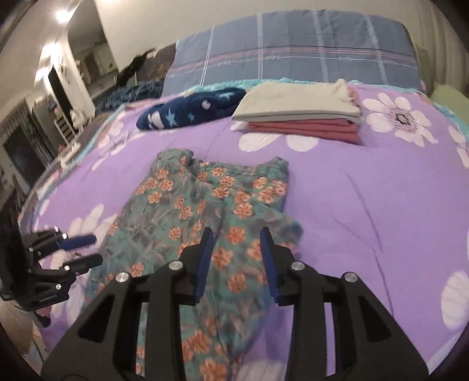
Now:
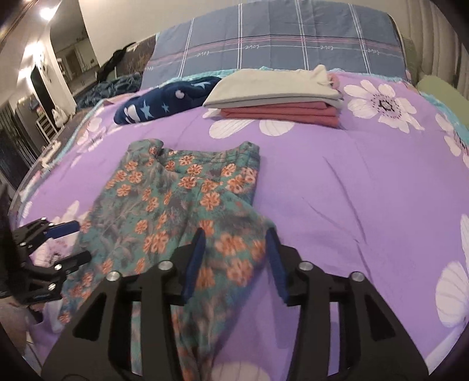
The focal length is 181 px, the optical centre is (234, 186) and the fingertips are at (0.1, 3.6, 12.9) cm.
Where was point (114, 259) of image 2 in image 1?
[146, 263]
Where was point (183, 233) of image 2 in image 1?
[218, 240]
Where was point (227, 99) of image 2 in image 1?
[255, 113]
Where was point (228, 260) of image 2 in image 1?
[259, 265]
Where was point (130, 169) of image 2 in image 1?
[160, 177]
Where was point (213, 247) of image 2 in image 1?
[245, 253]
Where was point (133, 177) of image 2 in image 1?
[164, 185]
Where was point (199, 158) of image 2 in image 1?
[231, 171]
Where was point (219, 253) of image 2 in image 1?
[251, 259]
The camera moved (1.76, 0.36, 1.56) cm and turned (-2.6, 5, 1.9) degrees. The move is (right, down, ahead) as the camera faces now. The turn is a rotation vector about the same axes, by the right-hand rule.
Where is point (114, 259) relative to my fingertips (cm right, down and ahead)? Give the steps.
In image 1: (146, 263)
Lens distortion: too large to triangulate
Estimated depth ≈ 14.6 cm
Right of the camera ≈ -12.4 cm
Down from the camera ≈ 7.6 cm
From the fingertips = (right, down, depth) − fingertips = (-12.4, 7.6, 14.6) − (0.1, 3.6, 12.9) = (-12.5, 4.0, 1.7) cm
Between the fingers? no
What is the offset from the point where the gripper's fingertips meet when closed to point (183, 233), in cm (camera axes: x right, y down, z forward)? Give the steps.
In image 1: (218, 240)
Lens distortion: too large to triangulate
Estimated depth ≈ 15.0 cm
Right of the camera ≈ -4.5 cm
Down from the camera ≈ 4.1 cm
From the fingertips = (right, down, depth) − fingertips = (-4.5, 4.1, 15.0) − (0.1, 3.6, 12.9) = (-4.6, 0.5, 2.1) cm
Between the fingers? no
